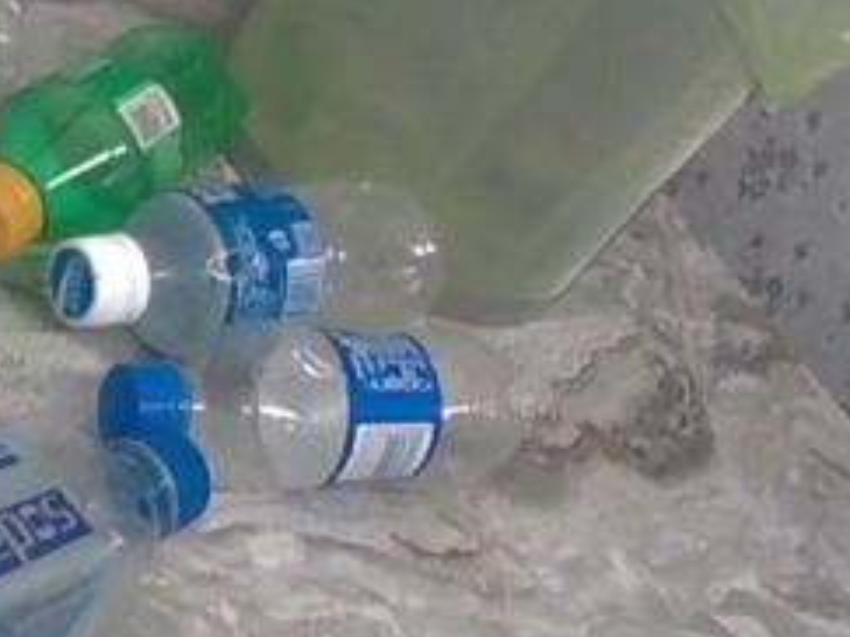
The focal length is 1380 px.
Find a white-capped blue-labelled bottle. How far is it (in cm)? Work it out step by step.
Location: (215, 264)
Endpoints: (231, 188), (252, 330)
Span in pixels = √((252 - 231)² + (330 - 188)²) = 144 px
Real span ≈ 5.1 cm
Depth = focal length × real span / span in pixels = 1380 × 5.1 / 144 = 48.9 cm
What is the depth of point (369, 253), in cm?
52.9
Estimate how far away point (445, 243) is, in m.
0.60
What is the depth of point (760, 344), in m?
0.81
